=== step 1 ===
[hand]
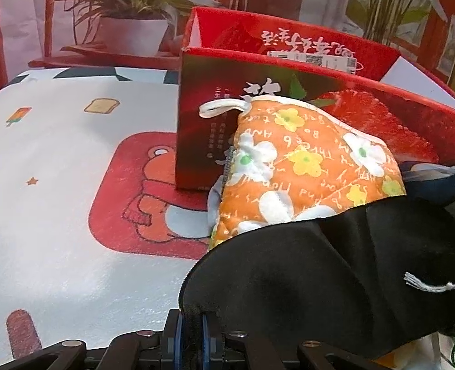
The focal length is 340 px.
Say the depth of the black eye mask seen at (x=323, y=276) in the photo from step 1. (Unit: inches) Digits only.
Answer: 6.0
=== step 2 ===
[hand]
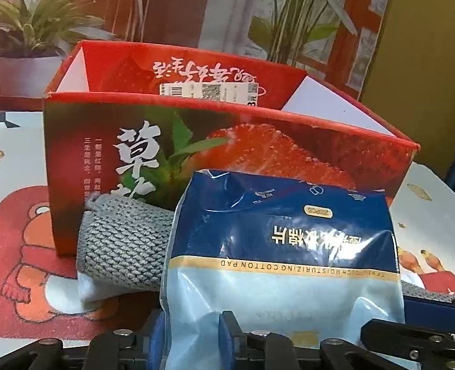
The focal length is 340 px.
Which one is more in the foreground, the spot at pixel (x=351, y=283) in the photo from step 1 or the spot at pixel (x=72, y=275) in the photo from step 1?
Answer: spot at pixel (x=351, y=283) in the photo from step 1
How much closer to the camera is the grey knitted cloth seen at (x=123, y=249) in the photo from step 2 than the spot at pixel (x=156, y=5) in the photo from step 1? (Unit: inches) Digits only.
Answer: 17.9
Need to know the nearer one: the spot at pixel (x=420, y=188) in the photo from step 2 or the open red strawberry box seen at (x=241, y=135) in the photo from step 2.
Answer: open red strawberry box seen at (x=241, y=135) in the photo from step 2
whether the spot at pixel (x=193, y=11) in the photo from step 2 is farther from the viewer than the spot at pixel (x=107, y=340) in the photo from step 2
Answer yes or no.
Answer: yes
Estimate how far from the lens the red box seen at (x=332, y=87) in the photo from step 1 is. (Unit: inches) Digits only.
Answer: 9.6
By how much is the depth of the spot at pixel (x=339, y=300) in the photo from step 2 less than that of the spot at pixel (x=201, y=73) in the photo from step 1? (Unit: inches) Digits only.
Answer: 2.8
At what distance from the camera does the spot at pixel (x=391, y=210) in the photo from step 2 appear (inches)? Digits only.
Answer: 17.7
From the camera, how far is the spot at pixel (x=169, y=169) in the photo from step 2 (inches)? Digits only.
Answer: 8.8
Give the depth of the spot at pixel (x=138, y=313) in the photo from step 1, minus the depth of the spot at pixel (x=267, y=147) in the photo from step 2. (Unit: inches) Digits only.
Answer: -1.3
